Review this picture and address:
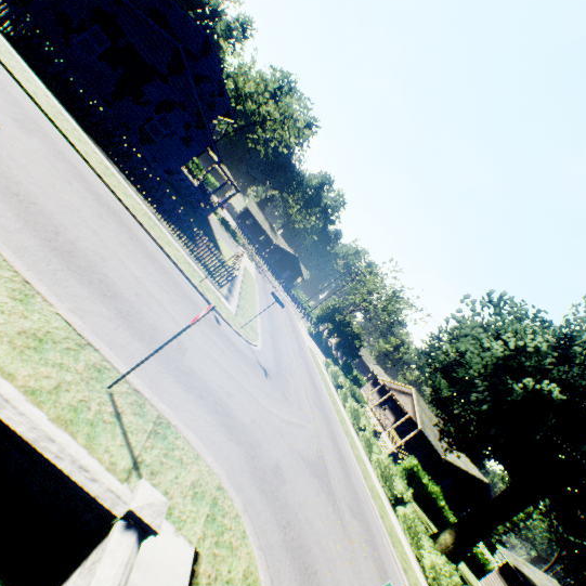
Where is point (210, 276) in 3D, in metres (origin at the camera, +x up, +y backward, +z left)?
(0.86, -18.85, 4.43)

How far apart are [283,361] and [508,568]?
29.7m

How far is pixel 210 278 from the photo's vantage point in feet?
61.3

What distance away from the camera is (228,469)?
7.76 metres

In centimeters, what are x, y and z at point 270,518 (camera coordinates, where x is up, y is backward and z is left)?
(-517, -791, 52)

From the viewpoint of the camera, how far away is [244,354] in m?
14.9

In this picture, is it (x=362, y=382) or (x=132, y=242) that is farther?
(x=362, y=382)

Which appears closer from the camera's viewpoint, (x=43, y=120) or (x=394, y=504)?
(x=43, y=120)

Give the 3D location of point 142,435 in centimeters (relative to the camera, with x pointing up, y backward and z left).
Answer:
(-246, -599, 258)

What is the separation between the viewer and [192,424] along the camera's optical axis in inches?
306

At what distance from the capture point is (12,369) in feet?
15.4

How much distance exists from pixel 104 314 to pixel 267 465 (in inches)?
229

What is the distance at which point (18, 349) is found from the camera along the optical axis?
5.01 meters

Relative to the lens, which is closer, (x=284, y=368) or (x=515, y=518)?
(x=284, y=368)

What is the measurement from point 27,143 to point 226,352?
8.85m

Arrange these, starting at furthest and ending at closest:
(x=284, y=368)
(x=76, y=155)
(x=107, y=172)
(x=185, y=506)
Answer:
(x=284, y=368), (x=107, y=172), (x=76, y=155), (x=185, y=506)

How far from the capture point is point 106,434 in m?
5.33

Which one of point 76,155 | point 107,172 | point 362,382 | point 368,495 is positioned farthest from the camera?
point 362,382

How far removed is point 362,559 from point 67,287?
38.5 ft

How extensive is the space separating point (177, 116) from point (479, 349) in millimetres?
26581

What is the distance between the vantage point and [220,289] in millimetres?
19242

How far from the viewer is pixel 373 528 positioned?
14436 millimetres

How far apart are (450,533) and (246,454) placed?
19939 mm
